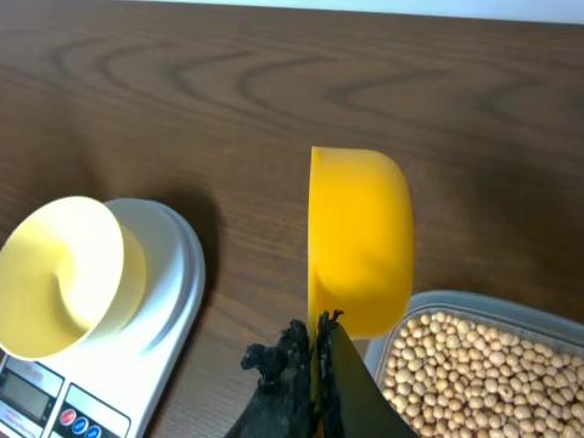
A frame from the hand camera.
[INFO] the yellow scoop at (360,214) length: 2 inches
